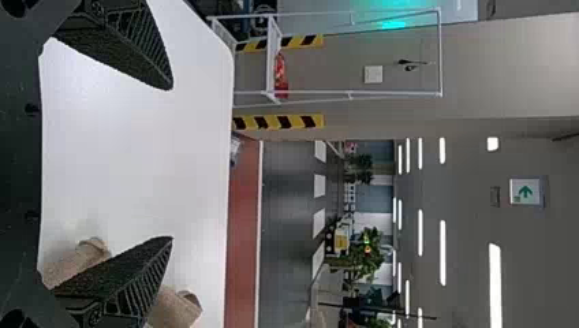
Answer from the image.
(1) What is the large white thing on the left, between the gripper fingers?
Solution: A white table
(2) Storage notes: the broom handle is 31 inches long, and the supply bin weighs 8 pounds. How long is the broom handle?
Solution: The broom handle is 31 inches long.
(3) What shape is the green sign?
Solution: The green sign is rectangular.
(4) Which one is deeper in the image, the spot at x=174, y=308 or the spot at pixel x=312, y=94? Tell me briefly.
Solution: The spot at pixel x=312, y=94, it's more distant.
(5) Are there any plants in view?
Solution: Yes, there are green plants in the background.
